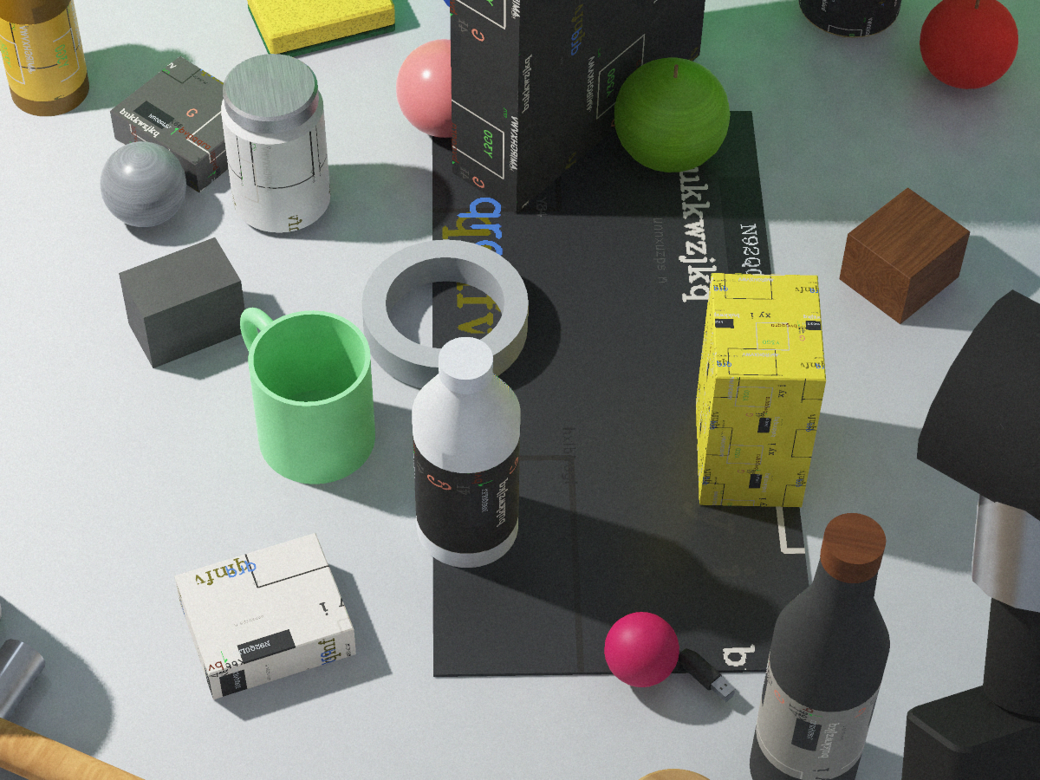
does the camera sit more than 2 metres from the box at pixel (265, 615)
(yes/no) no
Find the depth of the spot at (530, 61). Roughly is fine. 1.4 metres
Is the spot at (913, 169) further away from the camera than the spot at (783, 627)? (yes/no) yes
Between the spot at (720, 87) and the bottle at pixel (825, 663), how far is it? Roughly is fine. 0.5 metres
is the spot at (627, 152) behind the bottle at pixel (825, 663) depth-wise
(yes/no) yes
